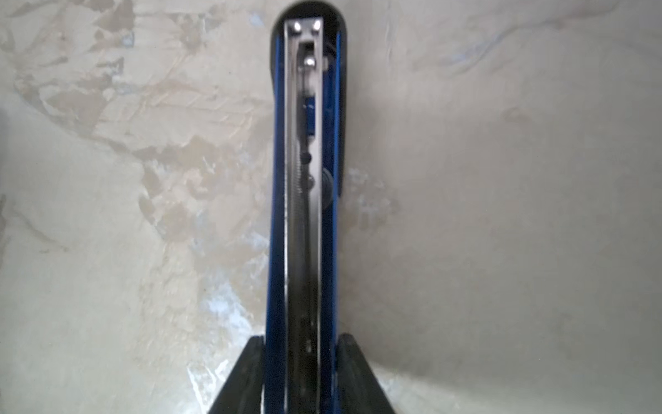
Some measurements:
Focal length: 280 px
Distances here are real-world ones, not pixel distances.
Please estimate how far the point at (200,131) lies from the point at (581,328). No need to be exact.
18 centimeters
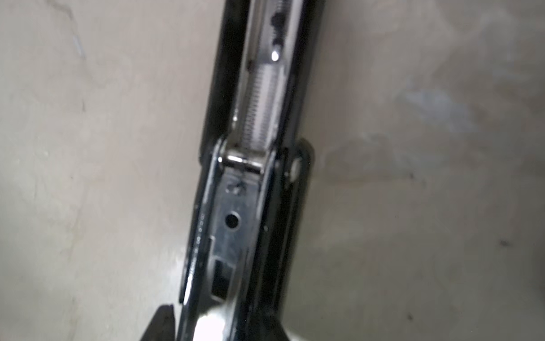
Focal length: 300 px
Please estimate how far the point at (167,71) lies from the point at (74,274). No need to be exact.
10 centimeters
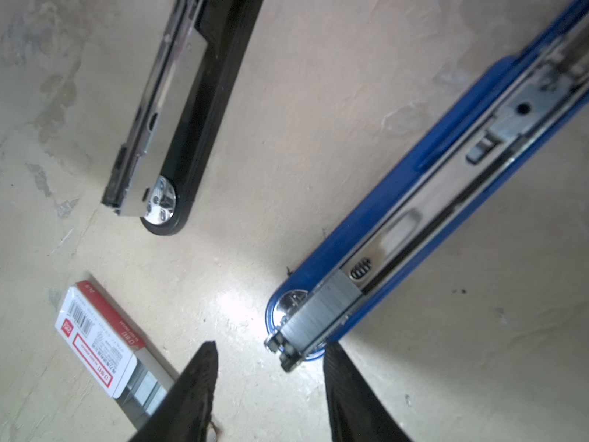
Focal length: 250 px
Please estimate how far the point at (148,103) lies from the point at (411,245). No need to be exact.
13 centimeters
